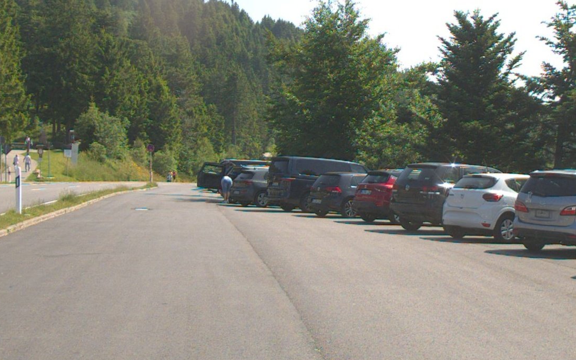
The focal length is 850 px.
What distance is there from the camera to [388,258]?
14.0 m

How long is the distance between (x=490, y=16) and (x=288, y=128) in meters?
13.7

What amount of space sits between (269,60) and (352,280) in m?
40.1

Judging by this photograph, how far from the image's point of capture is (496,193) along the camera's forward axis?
729 inches

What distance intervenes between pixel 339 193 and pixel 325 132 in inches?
545

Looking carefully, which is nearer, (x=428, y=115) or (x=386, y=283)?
(x=386, y=283)

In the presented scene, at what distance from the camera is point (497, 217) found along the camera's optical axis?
18.4 metres

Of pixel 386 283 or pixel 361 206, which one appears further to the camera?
pixel 361 206

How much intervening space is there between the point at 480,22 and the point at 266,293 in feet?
83.0

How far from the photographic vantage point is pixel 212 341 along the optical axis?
737cm

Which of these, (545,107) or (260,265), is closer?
(260,265)

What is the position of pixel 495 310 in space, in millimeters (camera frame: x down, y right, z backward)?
(1345, 2255, -9184)

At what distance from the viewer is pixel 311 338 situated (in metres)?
7.44

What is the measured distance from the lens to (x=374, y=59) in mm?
40275

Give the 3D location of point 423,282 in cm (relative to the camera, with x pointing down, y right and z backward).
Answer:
(129, 179, -1122)

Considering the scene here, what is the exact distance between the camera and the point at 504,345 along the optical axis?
734 centimetres

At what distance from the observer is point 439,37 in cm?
3385

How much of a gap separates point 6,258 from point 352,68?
28214mm

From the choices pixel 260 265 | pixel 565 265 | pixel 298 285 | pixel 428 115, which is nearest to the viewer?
pixel 298 285

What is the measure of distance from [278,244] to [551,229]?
16.7 ft

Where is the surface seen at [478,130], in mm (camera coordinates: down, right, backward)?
(-1727, 7060, -31180)

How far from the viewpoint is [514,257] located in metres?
14.6

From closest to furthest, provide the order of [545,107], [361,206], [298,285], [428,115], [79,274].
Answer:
[298,285] < [79,274] < [361,206] < [545,107] < [428,115]
